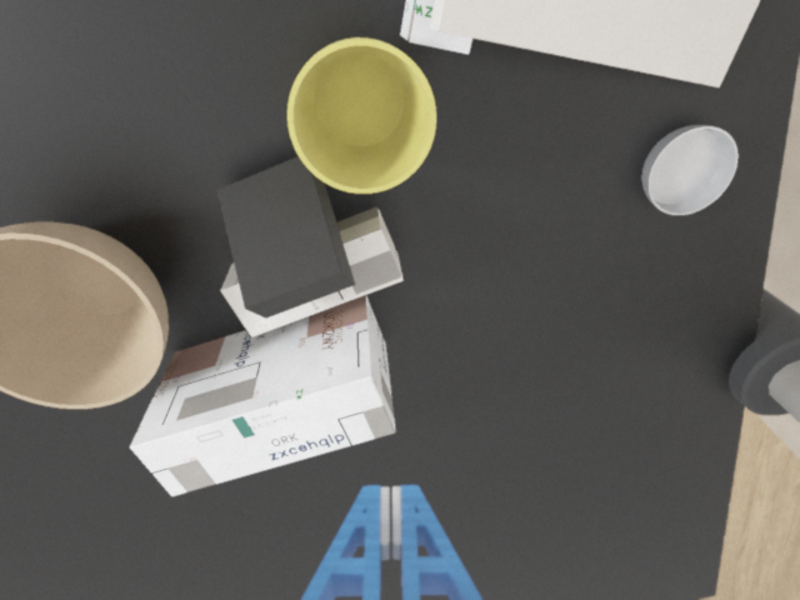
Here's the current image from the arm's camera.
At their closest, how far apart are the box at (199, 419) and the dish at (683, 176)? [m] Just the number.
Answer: 0.21
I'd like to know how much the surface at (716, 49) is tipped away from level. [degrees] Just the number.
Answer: 16
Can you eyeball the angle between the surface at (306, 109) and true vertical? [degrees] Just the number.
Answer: 12
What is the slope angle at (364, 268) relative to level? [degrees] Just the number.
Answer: 0
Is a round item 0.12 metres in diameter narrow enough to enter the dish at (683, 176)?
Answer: no
